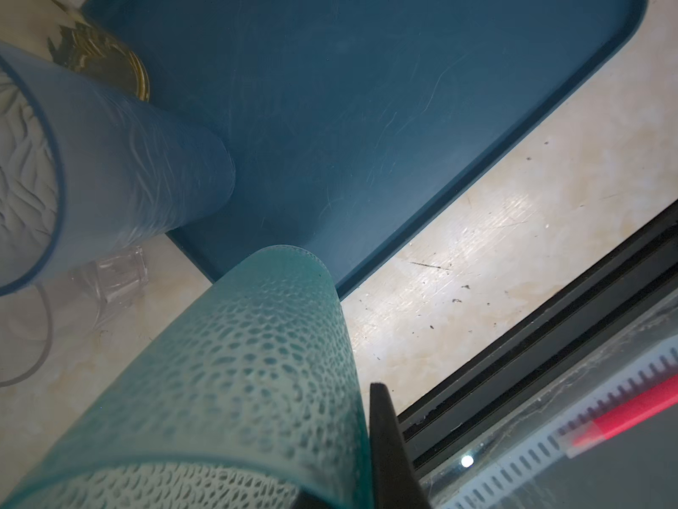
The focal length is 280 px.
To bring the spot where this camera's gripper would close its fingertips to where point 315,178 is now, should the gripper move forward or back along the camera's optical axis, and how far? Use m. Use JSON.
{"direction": "forward", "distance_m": 0.129}

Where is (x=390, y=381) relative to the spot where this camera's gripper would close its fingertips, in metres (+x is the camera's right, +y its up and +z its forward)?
(0.043, -0.062, 0.167)

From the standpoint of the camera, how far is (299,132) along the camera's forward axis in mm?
219

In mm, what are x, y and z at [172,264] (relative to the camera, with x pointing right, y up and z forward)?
(-139, -7, 251)

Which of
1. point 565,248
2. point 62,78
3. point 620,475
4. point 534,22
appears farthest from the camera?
point 620,475

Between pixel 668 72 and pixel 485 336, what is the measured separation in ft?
0.788

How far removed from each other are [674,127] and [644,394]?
215mm

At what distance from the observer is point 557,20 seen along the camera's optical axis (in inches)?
7.66

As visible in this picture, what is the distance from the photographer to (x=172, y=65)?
215mm

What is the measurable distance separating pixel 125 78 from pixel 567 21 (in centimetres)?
31.9

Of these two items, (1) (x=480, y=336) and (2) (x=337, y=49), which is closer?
(2) (x=337, y=49)

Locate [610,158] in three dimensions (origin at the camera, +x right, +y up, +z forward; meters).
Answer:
(0.220, 0.073, 0.214)

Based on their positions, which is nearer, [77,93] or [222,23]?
[77,93]

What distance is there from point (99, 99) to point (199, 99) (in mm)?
119

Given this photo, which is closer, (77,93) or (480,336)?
(77,93)

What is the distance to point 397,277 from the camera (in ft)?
0.797

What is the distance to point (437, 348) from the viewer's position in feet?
0.833

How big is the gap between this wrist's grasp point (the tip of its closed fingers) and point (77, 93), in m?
0.139

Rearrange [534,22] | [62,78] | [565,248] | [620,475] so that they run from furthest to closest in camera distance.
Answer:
[620,475] > [565,248] > [534,22] > [62,78]

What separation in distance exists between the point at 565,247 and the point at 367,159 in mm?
181

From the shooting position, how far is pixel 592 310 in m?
0.237

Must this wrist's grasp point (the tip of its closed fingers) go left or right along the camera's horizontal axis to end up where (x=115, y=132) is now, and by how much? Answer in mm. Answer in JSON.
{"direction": "left", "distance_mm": 90}

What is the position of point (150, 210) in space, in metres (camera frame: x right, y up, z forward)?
(-0.084, 0.019, 0.133)

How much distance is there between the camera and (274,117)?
218mm

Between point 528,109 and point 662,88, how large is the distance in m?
0.107

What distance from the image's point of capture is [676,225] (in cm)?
22.0

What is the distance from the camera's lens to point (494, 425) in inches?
10.29
